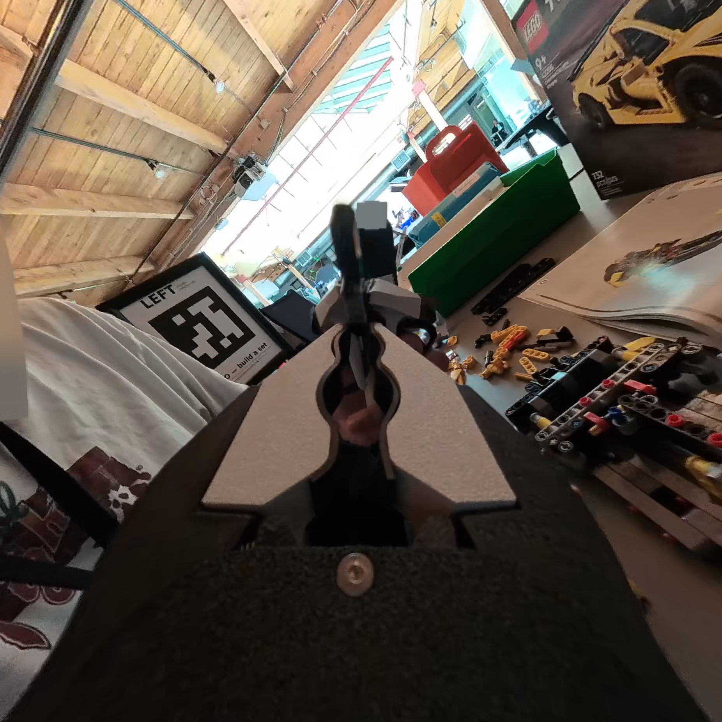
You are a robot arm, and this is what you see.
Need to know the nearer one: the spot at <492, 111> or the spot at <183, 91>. spot at <183, 91>
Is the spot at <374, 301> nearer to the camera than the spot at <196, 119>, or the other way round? spot at <374, 301>
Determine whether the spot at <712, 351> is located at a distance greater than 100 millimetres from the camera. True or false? True.
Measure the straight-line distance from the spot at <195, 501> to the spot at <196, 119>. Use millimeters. 5306
